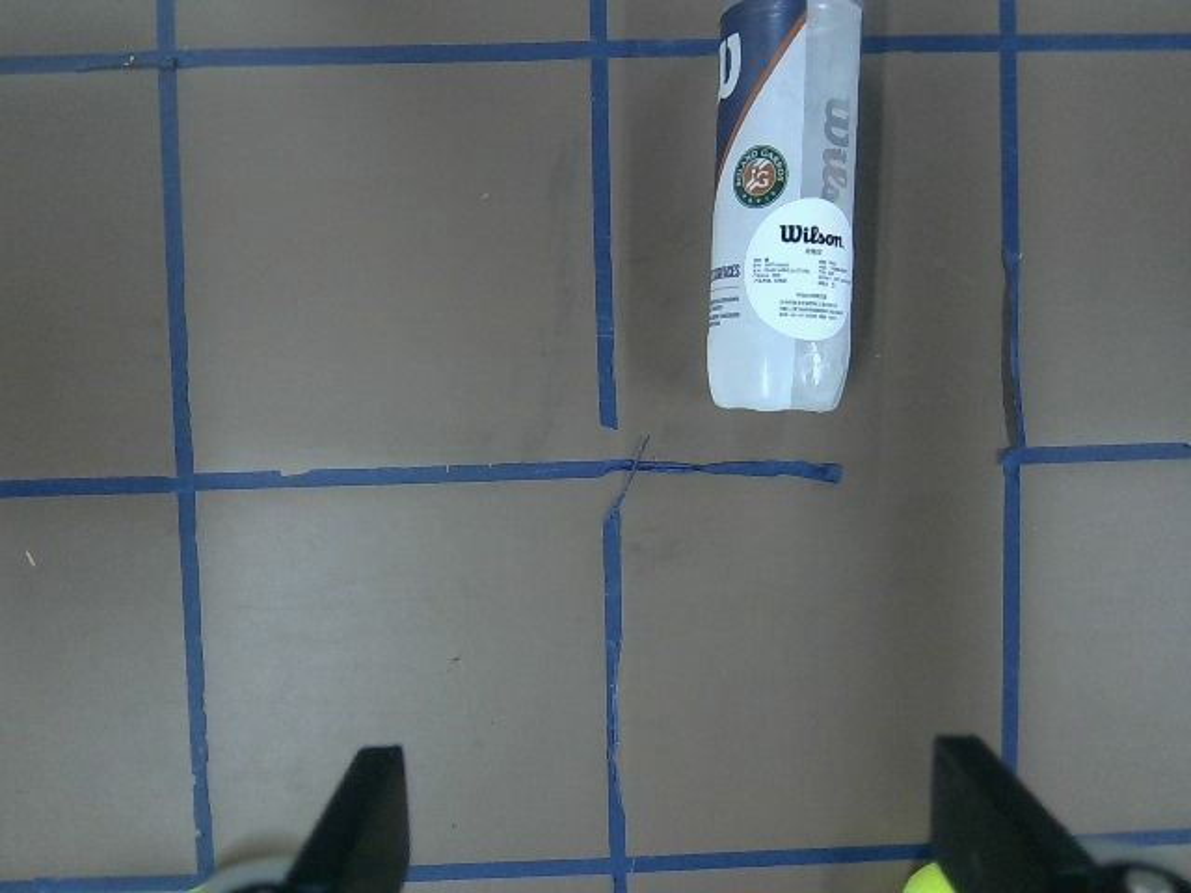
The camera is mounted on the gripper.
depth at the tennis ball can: 43.3 centimetres.
